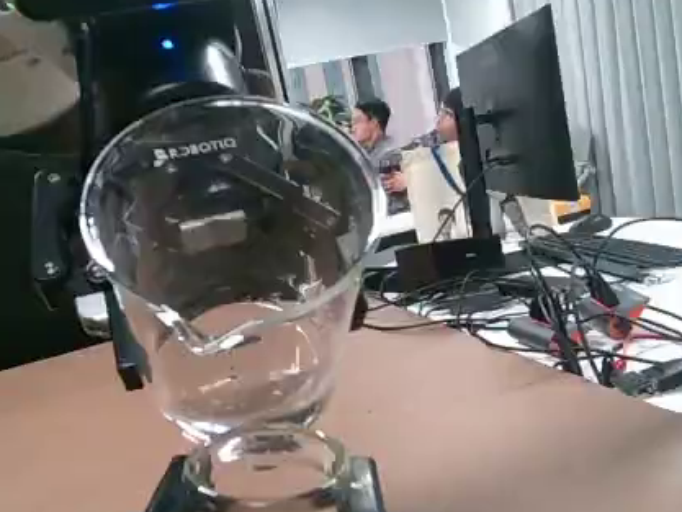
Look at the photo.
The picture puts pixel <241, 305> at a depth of 196mm.
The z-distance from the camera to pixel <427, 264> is 1123mm.
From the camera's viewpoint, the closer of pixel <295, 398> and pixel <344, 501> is pixel <344, 501>.
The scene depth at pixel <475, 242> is 1190mm.
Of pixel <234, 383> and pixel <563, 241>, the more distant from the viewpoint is pixel <563, 241>.
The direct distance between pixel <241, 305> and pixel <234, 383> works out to 27mm.
